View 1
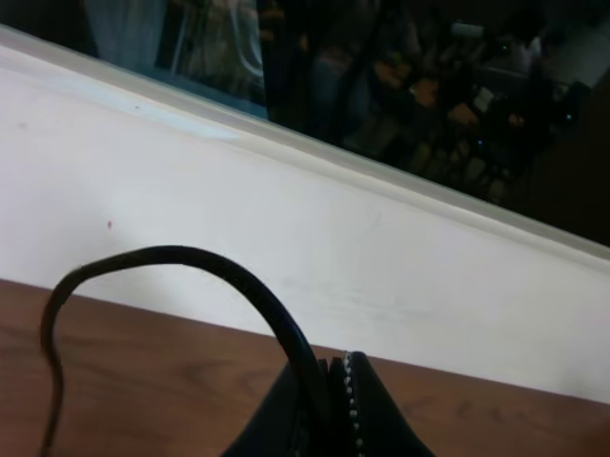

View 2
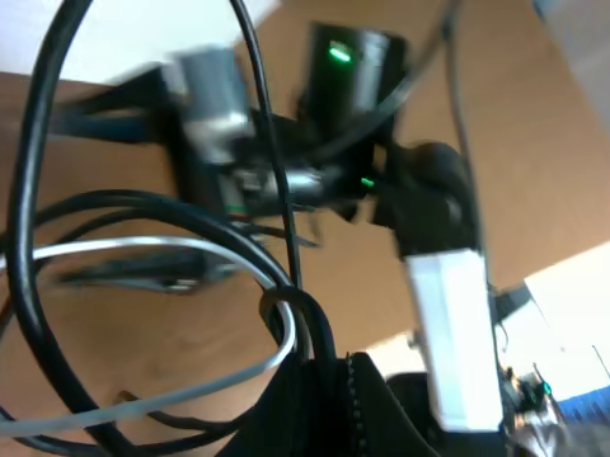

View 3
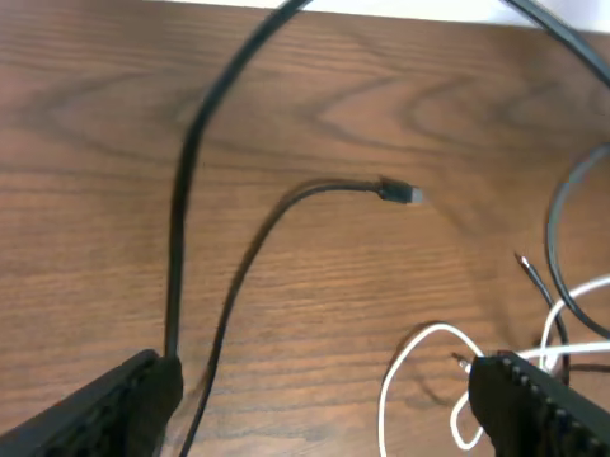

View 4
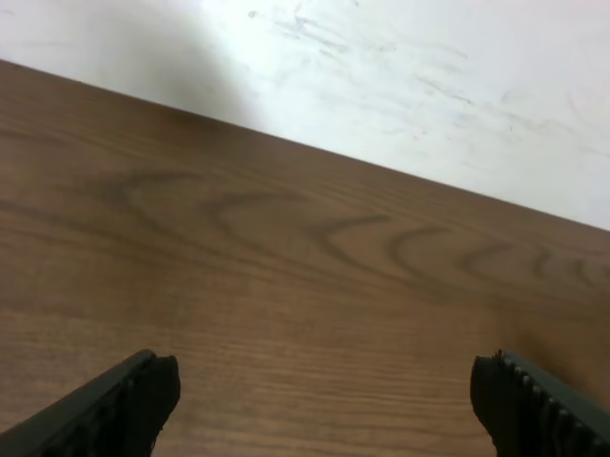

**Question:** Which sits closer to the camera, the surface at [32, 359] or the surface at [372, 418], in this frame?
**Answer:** The surface at [32, 359]

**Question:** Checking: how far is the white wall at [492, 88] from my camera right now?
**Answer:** About 0.367 m

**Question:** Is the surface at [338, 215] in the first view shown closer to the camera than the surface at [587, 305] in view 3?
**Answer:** No

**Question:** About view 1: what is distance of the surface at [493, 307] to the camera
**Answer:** About 0.751 m

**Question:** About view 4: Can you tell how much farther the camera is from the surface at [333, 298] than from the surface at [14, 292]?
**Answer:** About 0.101 m

